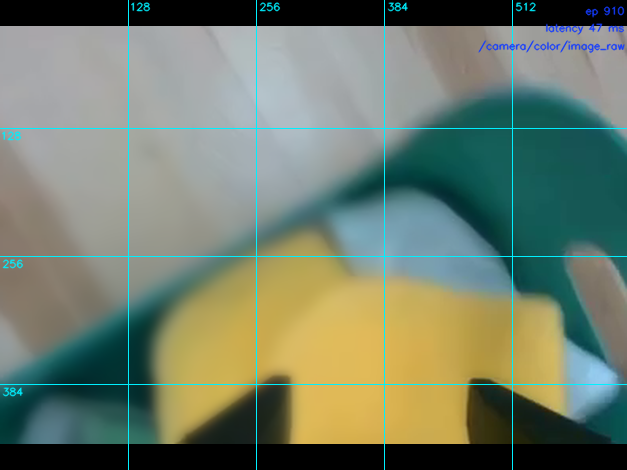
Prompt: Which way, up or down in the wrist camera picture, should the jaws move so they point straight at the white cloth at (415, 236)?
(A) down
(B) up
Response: B

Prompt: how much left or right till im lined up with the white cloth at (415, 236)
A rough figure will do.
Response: 2 cm to the right

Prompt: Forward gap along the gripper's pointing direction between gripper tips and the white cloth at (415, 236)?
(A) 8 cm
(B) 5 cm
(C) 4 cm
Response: A

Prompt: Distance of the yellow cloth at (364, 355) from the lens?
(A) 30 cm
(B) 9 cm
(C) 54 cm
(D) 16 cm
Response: D

